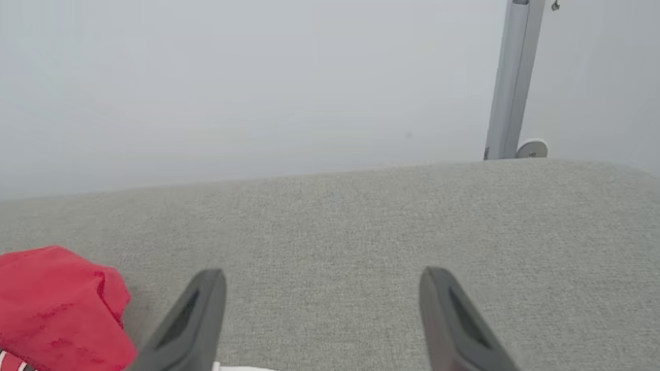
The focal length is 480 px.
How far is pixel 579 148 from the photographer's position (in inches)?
29.07

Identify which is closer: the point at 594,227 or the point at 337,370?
the point at 337,370

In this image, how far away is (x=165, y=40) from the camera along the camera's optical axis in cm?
54.2

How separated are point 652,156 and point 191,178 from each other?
693 millimetres

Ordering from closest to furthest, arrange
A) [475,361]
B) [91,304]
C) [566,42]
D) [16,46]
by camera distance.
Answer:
[475,361]
[91,304]
[16,46]
[566,42]

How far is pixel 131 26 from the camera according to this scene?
531 millimetres

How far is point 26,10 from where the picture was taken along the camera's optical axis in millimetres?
508

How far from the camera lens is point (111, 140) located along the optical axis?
0.598m

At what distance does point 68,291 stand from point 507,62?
1.926ft

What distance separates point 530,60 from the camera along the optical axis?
0.651 metres

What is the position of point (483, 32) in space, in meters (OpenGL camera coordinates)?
(0.180, 0.179, -0.579)

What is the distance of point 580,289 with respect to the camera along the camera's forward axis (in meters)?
0.327

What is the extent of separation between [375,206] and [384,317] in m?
0.125

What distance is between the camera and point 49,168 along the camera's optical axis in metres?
0.610

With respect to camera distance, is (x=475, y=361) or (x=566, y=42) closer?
(x=475, y=361)

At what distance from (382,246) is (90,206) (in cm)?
27.8

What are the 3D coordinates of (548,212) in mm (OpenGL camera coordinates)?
(179, -22, -402)

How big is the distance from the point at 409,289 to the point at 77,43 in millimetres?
457

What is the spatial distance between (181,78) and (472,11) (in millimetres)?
345

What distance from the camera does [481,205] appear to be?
41.1cm

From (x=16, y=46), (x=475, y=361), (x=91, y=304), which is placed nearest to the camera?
(x=475, y=361)

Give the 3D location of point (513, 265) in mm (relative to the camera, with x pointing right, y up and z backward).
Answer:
(130, -57, -347)

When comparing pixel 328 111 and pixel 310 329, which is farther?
pixel 328 111
